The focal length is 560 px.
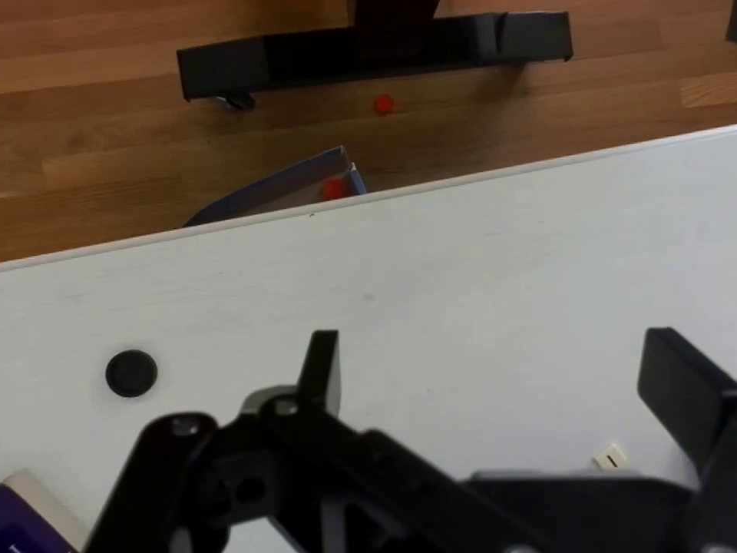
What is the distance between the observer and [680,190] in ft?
1.339

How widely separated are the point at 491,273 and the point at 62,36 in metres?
0.946

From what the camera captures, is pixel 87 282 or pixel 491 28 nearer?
pixel 87 282

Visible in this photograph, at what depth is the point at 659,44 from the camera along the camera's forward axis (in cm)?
105.8

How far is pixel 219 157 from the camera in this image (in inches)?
39.85

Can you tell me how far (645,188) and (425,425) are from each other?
236mm

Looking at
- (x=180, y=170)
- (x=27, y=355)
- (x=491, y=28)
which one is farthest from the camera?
(x=180, y=170)

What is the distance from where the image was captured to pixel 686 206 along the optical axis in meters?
0.409

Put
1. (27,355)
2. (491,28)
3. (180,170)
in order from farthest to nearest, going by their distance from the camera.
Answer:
(180,170), (491,28), (27,355)

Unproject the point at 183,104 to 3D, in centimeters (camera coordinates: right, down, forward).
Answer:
(-32.4, -30.3, 100.5)

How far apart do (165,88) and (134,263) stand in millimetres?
725

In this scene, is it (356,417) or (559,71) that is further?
(559,71)

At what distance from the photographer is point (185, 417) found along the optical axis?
11.1 centimetres

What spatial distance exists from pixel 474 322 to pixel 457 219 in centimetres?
7.5

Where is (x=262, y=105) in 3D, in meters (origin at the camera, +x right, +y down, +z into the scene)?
(-0.189, -0.305, 1.014)

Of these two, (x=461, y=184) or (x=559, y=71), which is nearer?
(x=461, y=184)

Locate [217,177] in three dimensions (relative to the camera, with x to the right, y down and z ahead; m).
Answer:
(-0.268, -0.177, 1.013)

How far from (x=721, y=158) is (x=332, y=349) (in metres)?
0.393

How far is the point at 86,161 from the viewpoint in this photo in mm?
1000

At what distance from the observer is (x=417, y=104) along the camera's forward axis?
1032 mm

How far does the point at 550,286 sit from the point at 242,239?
0.221 metres

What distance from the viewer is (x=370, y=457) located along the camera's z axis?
0.305ft

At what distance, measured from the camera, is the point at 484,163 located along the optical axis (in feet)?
3.428
